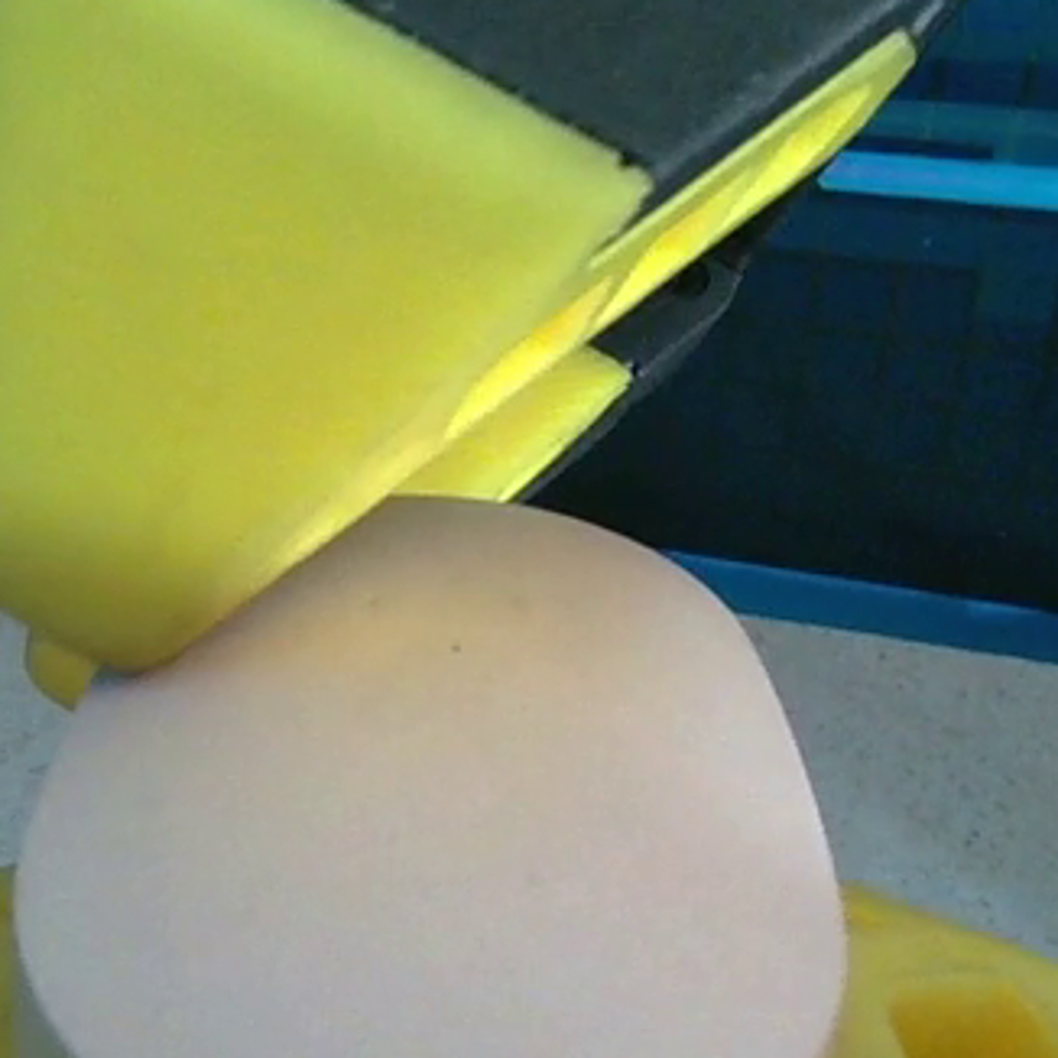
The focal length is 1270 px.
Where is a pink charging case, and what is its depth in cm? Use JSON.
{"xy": [433, 855], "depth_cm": 6.0}
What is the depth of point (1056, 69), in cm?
54.6
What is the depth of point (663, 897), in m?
0.060
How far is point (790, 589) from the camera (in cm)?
66.5
